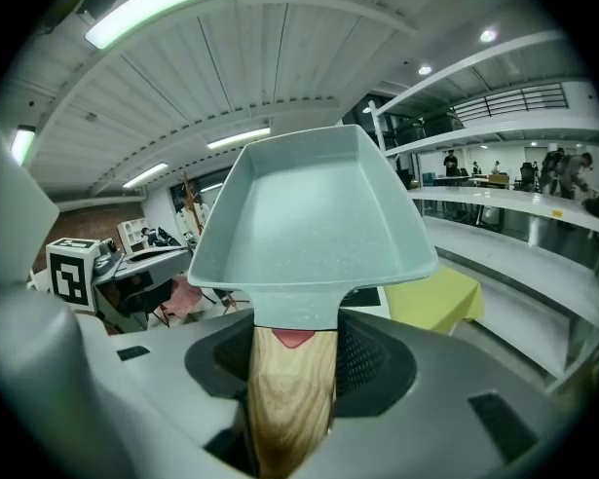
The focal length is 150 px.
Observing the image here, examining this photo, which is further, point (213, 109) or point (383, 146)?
point (213, 109)

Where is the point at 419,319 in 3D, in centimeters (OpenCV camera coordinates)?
(37.7, 25.5, 35.7)

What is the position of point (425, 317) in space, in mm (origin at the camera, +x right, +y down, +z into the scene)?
(400, 252, 355)

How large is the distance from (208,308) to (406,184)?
152.17 inches

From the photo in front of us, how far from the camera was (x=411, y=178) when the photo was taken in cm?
235.1

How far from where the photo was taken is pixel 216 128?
1.943 metres

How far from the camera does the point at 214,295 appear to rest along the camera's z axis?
2.139 m

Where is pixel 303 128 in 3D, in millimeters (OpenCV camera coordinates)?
(105, -2938, 3327)

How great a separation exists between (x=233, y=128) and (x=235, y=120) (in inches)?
26.90

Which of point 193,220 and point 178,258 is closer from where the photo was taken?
point 178,258

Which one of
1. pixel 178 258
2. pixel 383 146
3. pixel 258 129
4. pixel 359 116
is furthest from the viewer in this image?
pixel 359 116

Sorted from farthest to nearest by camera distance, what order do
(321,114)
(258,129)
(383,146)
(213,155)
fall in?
(213,155) → (321,114) → (258,129) → (383,146)

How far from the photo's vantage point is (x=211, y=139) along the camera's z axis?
2.601 meters

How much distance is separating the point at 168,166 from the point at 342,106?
4412mm

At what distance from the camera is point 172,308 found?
128.7 centimetres

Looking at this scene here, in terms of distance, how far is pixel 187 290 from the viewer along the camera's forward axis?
1475 mm

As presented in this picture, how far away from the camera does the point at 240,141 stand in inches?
126.15

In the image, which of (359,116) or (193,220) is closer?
(193,220)

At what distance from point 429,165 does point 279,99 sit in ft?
20.880

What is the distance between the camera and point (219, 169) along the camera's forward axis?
3941mm

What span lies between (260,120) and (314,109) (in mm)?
1123

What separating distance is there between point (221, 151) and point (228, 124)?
1.779 metres

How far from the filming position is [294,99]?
6.557ft
